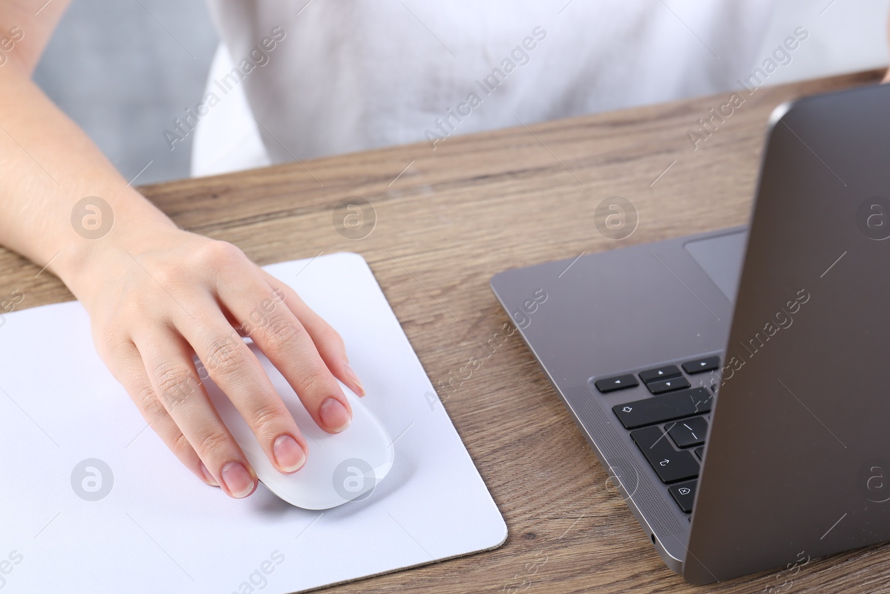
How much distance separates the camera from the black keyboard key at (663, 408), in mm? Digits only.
483

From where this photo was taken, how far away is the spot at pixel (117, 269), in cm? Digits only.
53.4

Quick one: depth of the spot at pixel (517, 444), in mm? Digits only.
494

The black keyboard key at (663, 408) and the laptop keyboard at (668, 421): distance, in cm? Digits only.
0.7

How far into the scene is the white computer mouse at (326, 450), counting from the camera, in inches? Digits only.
18.3

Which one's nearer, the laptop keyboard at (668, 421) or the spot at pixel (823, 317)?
spot at pixel (823, 317)

